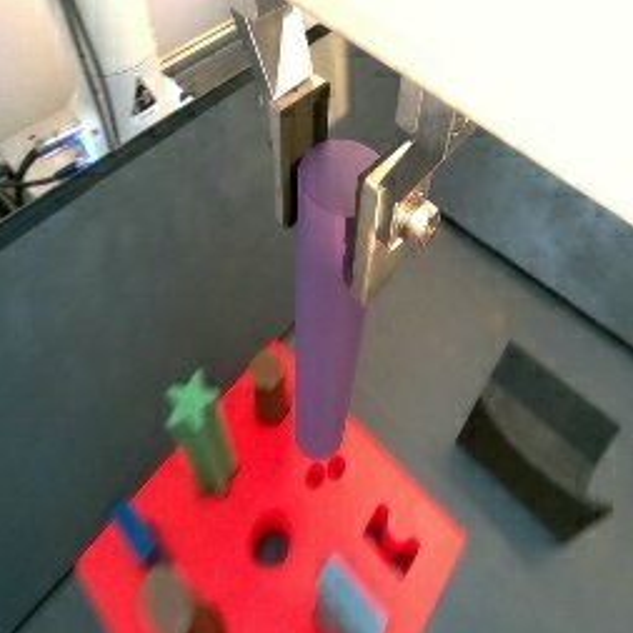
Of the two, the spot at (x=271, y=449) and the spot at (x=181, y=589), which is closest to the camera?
The spot at (x=181, y=589)
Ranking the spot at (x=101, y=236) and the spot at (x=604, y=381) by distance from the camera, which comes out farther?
The spot at (x=604, y=381)
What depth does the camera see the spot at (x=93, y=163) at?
Approx. 37.5 cm
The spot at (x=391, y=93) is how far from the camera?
Approx. 57.3 cm
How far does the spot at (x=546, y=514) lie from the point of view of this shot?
Approx. 37.3 cm
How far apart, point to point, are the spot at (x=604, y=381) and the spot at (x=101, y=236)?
Approx. 56.3 cm
